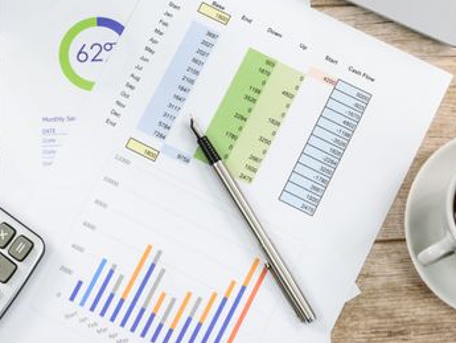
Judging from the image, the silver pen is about 160 mm long.
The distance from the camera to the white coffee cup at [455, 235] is 714 mm.
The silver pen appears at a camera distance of 784 mm.
